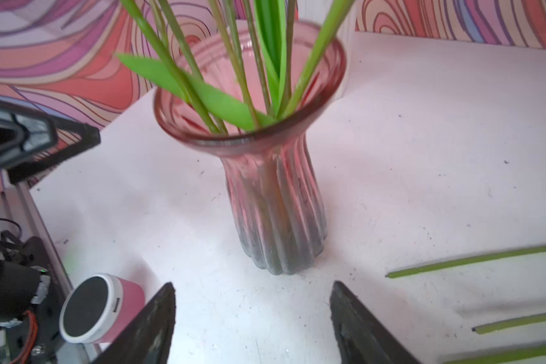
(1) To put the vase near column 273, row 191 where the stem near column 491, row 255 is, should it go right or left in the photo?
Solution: right
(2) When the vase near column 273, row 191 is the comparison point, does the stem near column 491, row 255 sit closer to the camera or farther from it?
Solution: farther
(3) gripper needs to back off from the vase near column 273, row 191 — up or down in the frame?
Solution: down
